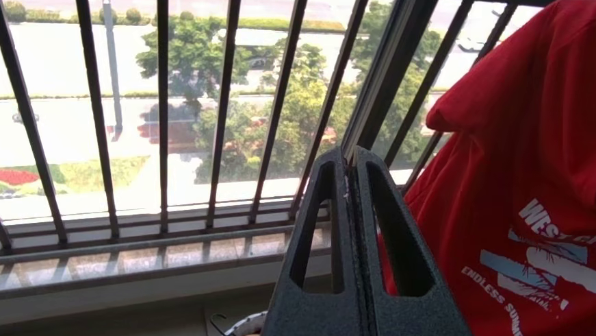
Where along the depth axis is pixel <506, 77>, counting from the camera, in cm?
49.2 centimeters.
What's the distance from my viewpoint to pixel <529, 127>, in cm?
50.3 centimeters.
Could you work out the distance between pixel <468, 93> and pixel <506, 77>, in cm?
4.7 centimeters.
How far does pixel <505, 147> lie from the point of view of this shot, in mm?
525 millimeters.
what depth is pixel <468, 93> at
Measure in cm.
52.6 centimeters.
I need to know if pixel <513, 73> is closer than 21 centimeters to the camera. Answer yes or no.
No.
